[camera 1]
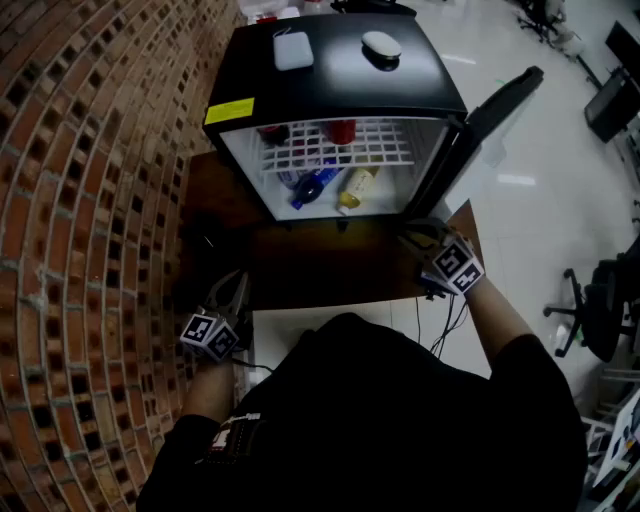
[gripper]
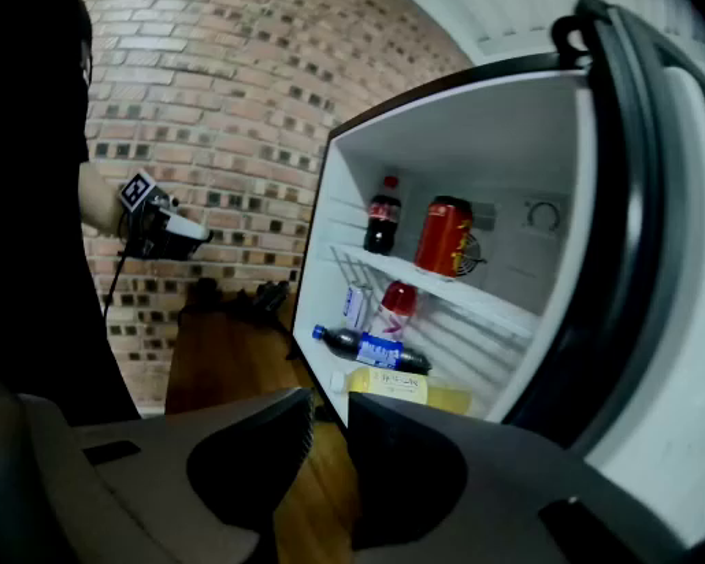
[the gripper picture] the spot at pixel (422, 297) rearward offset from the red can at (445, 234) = 4.3 inches
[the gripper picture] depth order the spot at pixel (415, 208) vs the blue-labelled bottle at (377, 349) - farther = the spot at pixel (415, 208)
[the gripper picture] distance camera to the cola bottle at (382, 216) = 15.0 inches
